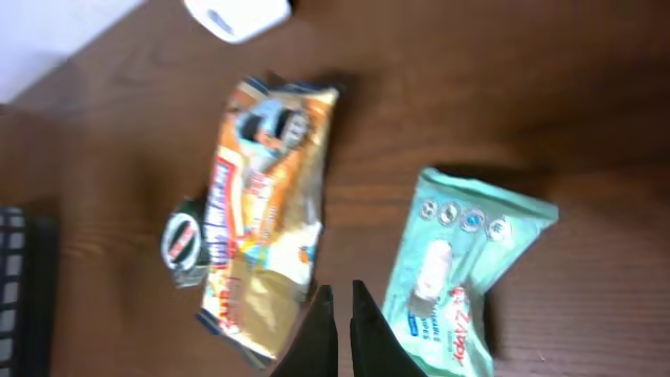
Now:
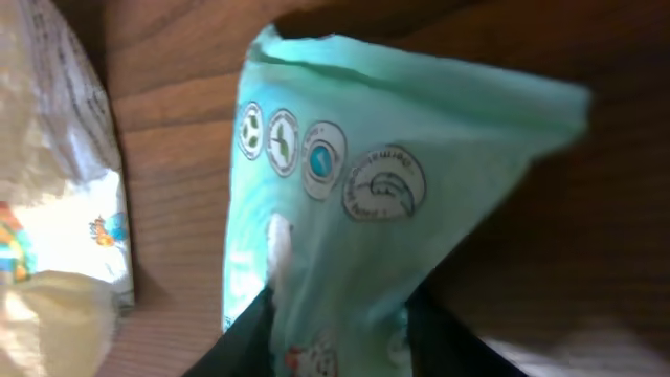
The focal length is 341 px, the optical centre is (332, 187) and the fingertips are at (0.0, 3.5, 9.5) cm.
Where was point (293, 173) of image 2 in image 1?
[454, 224]
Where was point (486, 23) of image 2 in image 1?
[529, 185]
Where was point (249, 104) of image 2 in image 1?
[429, 198]
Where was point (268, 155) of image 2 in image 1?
[438, 218]
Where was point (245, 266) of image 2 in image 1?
[413, 266]
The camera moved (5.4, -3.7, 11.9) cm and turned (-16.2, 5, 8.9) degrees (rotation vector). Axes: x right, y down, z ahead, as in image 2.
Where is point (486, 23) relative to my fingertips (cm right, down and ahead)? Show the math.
Same point in image 1: (529, 185)
Lens distortion: small
With the camera's turn undone = (529, 185) rotated by (16.2, -5, -8.9) degrees = (490, 59)
Shift in y = 59 − 23 = 36 px
Pixels from centre = 59 − 187 = -128 px
Depth = (focal length × move down − pixels from centre × move ahead) / shift = (341 × (-3.7) − (-128) × 11.9) / 36 = (-1261.7 − (-1523.2)) / 36 = 261.5 / 36 = 7.3 cm
Right of the camera = (x − centre x) × depth / focal length = (486 − 332) × 7.3 / 341 = 3.3 cm
Down from the camera = (y − centre y) × depth / focal length = (23 − 187) × 7.3 / 341 = -3.5 cm
From the fingertips = (right, down, depth) − fingertips = (3.3, -3.5, 7.3) − (0.0, 3.5, 9.5) = (3.3, -7.0, -2.2) cm
Is that point where the fingertips would close? no
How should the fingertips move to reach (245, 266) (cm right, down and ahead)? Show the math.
Same point in image 1: (413, 266)
Lens distortion: small
With the camera's turn undone = (413, 266) rotated by (16.2, -5, -8.9) degrees = (384, 157)
Shift in x = 384 − 245 = 139 px
Pixels from centre = 384 − 332 = 52 px
Depth = (focal length × move right − pixels from centre × move ahead) / shift = (341 × 5.4 − 52 × 11.9) / 139 = (1841.4 − 618.8) / 139 = 1222.6 / 139 = 8.8 cm
Right of the camera = (x − centre x) × depth / focal length = (245 − 332) × 8.8 / 341 = -2.2 cm
Down from the camera = (y − centre y) × depth / focal length = (266 − 187) × 8.8 / 341 = 2.0 cm
From the fingertips = (right, down, depth) − fingertips = (-2.2, 2.0, 8.8) − (0.0, 3.5, 9.5) = (-2.2, -1.5, -0.7) cm
Is that point where the fingertips would close? maybe
